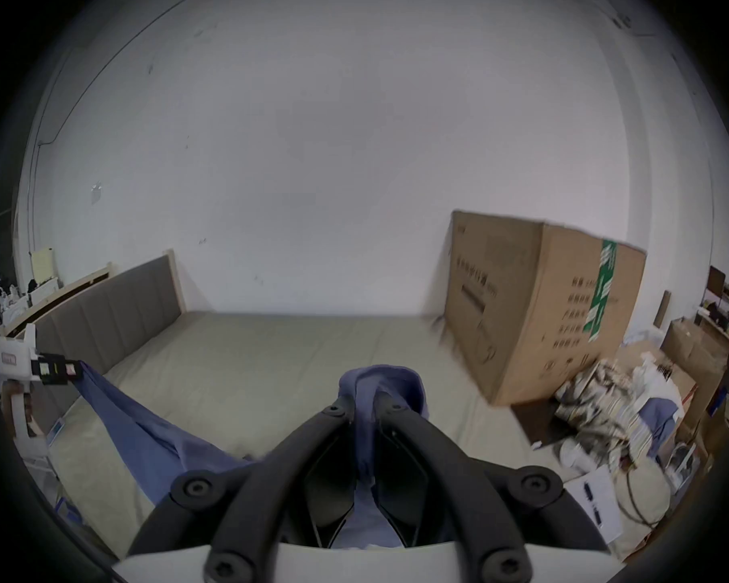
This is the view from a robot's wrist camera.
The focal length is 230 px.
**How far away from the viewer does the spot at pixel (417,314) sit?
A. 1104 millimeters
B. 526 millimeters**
A. 1104 millimeters

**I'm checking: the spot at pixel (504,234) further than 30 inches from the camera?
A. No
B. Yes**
A. No

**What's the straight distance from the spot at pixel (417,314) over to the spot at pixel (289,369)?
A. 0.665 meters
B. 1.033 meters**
A. 0.665 meters

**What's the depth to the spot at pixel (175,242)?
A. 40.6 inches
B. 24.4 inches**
A. 40.6 inches

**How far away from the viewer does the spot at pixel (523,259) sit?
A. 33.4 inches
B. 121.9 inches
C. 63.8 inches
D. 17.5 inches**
D. 17.5 inches

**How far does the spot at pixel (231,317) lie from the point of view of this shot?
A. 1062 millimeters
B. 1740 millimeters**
A. 1062 millimeters

